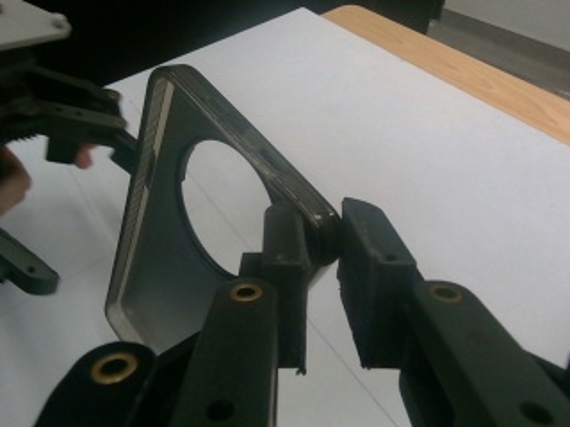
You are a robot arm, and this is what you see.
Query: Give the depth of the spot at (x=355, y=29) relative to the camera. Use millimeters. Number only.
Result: 573
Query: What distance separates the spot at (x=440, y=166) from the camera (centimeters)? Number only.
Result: 35.9
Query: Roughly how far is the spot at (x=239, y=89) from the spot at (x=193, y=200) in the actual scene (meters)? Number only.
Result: 0.170
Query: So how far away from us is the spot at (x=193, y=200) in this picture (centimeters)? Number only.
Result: 35.3
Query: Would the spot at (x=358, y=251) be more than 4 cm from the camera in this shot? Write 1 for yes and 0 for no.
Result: 1
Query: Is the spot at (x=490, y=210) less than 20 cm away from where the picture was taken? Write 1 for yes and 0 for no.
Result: 0
